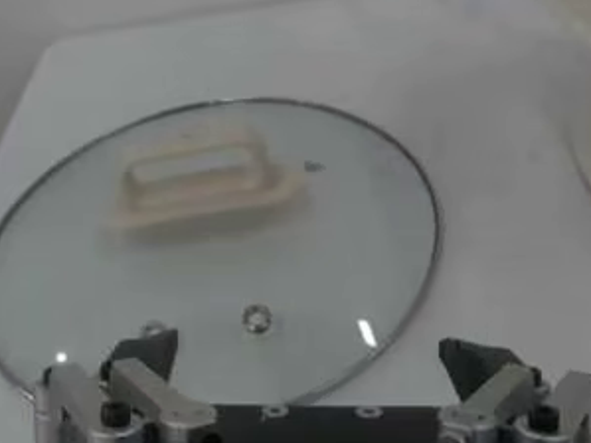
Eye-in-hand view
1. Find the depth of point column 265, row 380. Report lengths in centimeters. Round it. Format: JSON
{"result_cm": 31}
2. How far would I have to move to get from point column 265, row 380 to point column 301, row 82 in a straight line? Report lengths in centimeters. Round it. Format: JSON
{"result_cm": 28}
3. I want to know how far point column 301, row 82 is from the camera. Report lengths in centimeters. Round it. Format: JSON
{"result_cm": 52}
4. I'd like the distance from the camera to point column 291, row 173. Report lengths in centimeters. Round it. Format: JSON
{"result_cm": 38}
